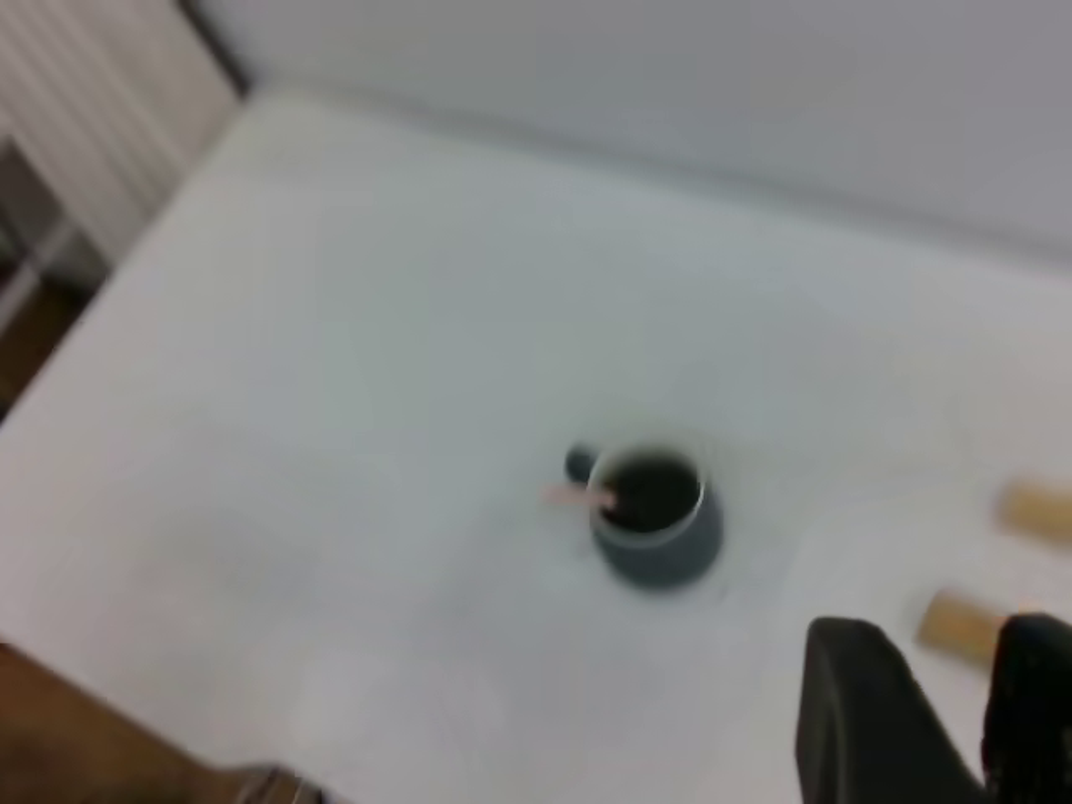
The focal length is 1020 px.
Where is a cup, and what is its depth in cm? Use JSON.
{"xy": [660, 531], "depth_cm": 67.5}
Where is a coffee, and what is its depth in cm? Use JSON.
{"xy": [657, 489], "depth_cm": 69.9}
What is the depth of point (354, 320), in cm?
90.5
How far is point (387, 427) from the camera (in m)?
0.843
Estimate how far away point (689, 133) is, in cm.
84.9
